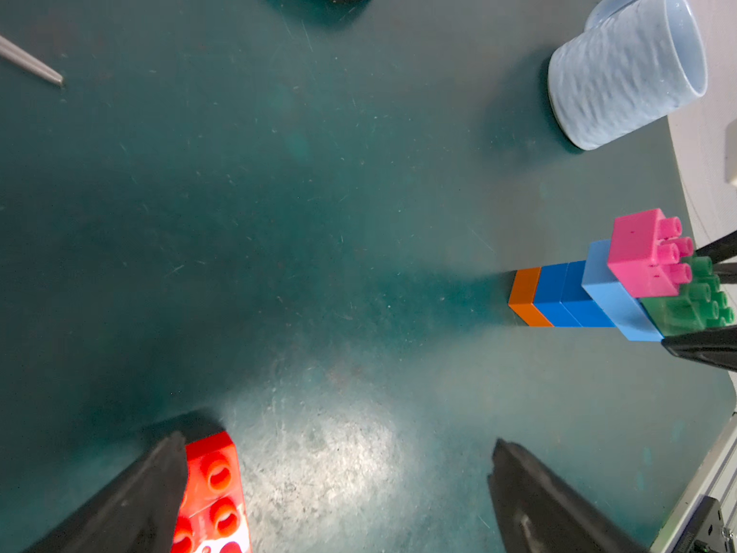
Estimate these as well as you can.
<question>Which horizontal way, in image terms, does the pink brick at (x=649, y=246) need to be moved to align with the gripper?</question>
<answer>Left.</answer>
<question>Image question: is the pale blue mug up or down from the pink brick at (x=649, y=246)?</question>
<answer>Up.</answer>
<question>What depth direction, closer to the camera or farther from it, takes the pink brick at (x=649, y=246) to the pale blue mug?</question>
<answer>Farther.</answer>
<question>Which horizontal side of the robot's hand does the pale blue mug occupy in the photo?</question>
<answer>Right.</answer>
